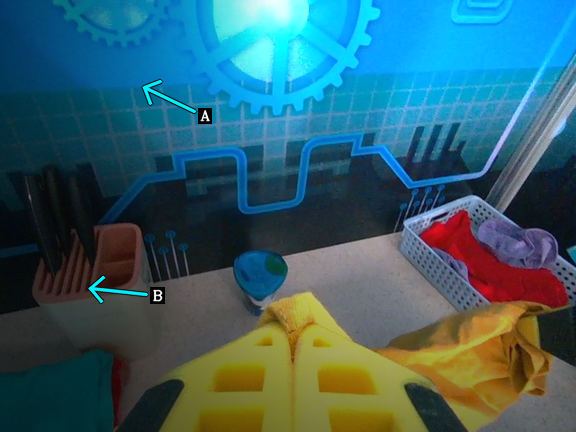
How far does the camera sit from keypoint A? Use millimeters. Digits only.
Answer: 465
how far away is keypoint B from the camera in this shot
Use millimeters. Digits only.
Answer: 462
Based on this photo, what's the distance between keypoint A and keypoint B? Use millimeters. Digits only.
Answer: 277
